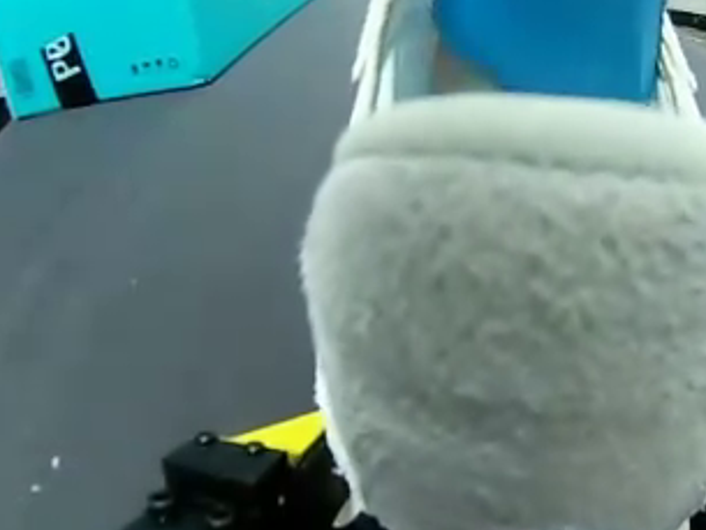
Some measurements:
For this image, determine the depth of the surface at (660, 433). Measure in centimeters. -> 4.8cm.
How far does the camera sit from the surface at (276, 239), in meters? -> 0.210m.
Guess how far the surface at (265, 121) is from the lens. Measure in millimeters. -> 295mm.
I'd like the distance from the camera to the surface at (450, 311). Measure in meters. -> 0.049m.
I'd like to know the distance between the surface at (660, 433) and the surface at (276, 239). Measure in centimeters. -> 17.9cm.
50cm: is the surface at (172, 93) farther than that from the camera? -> No.
